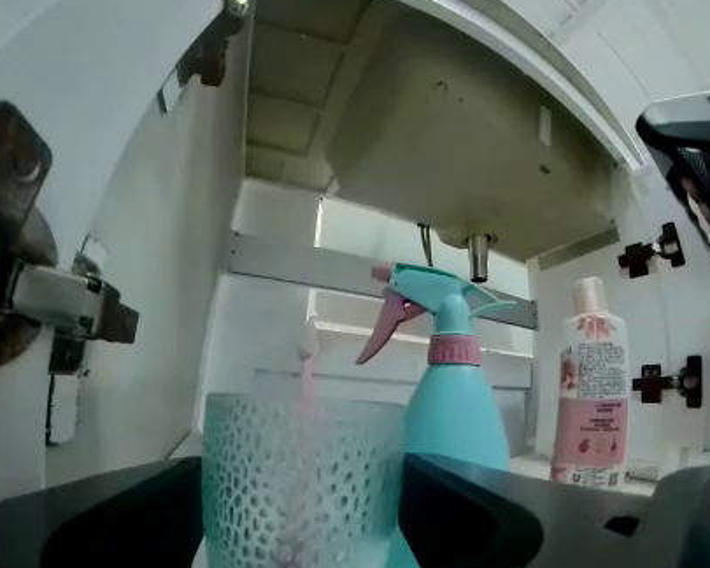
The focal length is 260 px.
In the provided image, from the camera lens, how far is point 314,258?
1.764 ft

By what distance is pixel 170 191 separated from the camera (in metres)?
0.18

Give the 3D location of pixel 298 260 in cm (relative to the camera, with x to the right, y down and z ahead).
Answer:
(-11.2, -4.9, 52.5)

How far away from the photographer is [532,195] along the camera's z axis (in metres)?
0.43

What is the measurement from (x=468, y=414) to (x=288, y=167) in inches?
22.03

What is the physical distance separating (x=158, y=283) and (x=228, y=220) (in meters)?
0.30

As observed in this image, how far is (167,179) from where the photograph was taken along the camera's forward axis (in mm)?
168

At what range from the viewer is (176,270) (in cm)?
22.4

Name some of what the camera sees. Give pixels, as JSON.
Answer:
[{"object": "pink brush", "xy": [307, 377]}]

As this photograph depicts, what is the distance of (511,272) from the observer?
85.9cm

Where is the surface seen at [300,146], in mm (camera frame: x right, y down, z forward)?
(-97, -269, 486)

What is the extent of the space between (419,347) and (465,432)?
1.712 ft

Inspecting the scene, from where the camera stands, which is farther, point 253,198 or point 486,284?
point 486,284

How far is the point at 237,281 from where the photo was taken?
1.595 ft

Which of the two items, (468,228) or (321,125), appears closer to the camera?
(321,125)

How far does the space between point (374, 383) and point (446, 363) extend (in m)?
0.45

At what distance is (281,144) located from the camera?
48.0cm

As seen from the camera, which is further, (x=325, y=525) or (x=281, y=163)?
(x=281, y=163)
